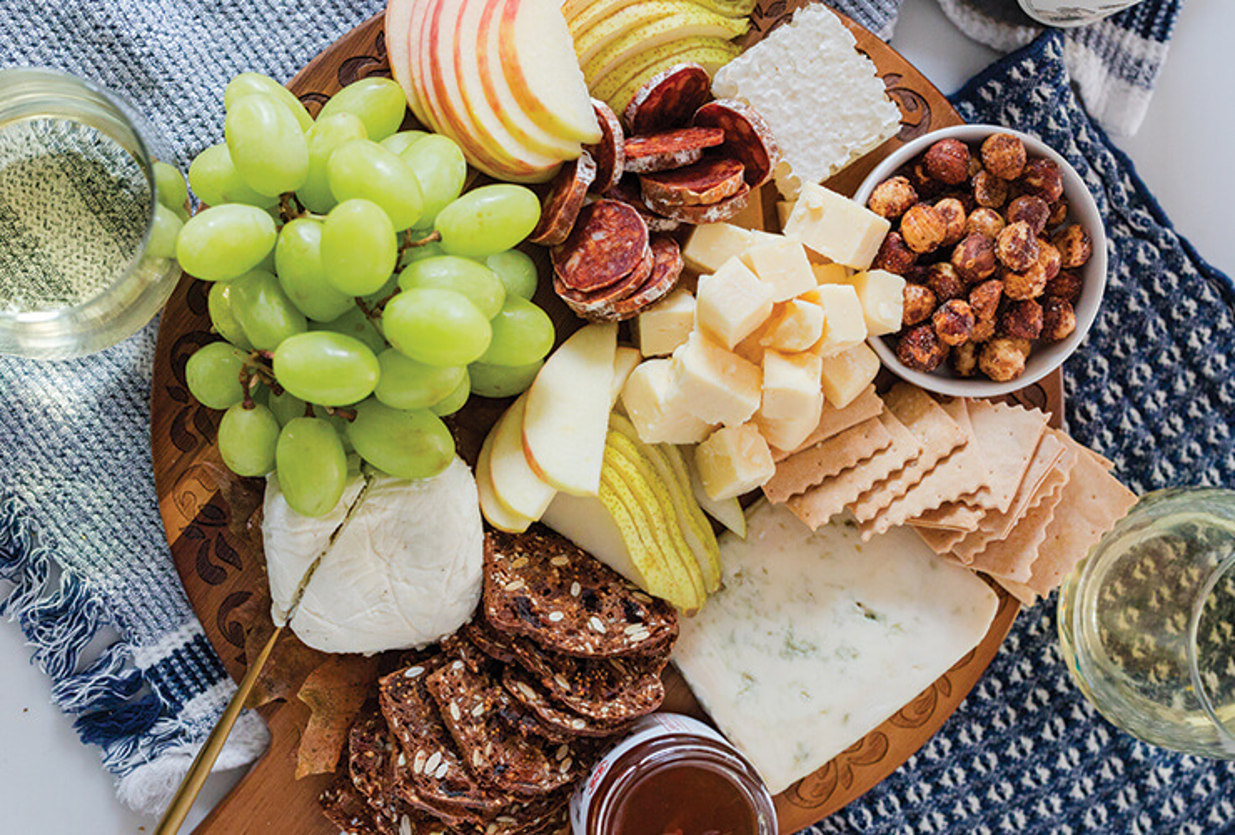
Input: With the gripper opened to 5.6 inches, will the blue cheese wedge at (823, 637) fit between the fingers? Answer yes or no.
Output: Yes.
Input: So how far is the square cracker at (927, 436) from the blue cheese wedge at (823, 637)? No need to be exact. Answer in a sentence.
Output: They're about 3 inches apart.
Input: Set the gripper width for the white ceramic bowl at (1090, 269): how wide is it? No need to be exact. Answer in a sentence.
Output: I'd say 3 inches.
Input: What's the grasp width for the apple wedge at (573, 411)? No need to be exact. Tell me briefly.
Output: Maybe 1 inch.
